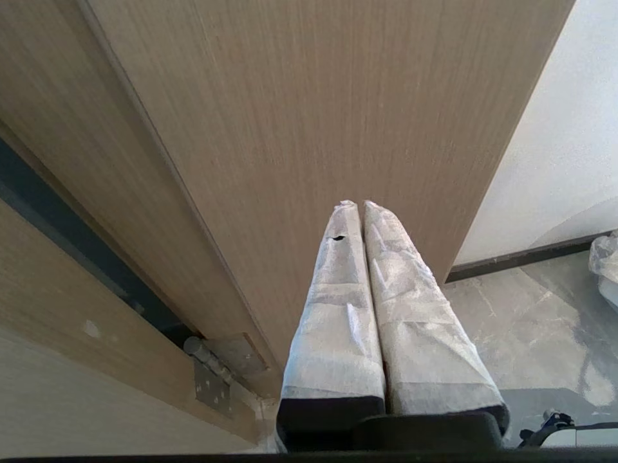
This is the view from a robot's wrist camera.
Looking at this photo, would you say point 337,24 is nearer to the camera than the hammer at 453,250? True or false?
No hammer in this image
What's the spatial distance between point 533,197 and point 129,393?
59.0 cm
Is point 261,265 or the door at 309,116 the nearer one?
The door at 309,116
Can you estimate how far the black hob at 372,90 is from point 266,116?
No black hob in this image
